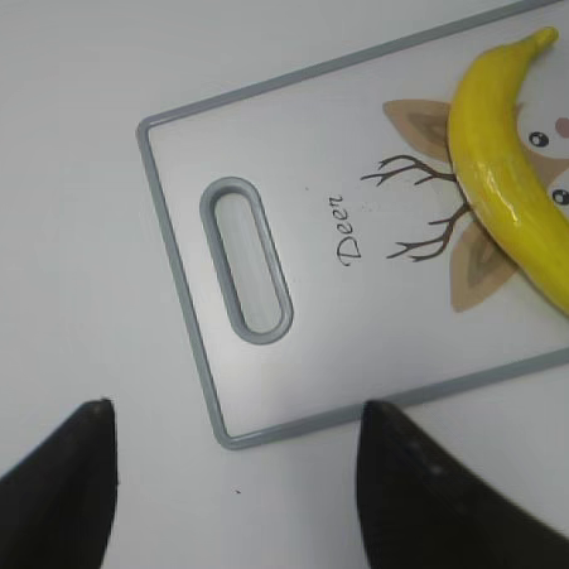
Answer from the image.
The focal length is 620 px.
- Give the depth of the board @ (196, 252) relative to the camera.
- About 40.0 centimetres.
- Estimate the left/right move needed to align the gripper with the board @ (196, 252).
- Left 2.2 centimetres.
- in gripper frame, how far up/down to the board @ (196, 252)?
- Down 5.0 centimetres.
